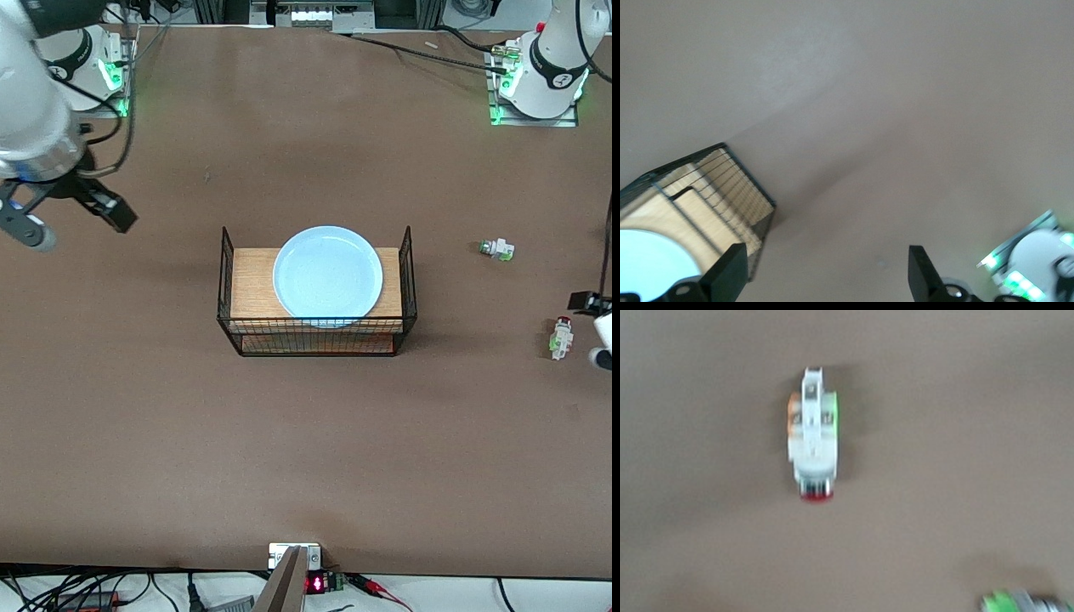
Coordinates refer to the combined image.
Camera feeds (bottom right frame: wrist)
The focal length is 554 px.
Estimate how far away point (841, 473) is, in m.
0.380
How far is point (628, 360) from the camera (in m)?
0.350
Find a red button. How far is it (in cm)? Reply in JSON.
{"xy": [814, 441], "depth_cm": 33.4}
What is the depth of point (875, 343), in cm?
34.5
